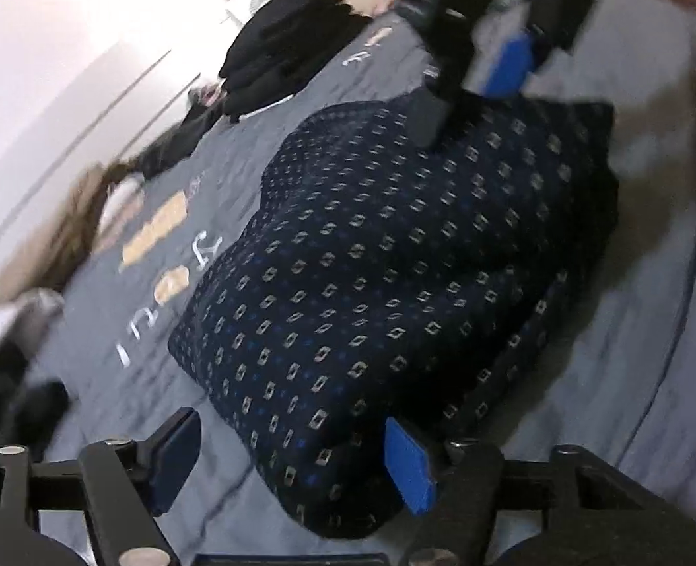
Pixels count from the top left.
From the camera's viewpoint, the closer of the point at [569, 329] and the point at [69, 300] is the point at [569, 329].
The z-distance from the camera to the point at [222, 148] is 98.1 centimeters.
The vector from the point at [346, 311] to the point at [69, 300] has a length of 118.1 centimeters.
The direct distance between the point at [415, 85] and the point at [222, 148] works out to 60.2 centimeters.
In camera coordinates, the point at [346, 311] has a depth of 18.5 centimeters.
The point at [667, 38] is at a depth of 25.3 centimeters.
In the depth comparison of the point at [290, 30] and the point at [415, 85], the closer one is the point at [415, 85].
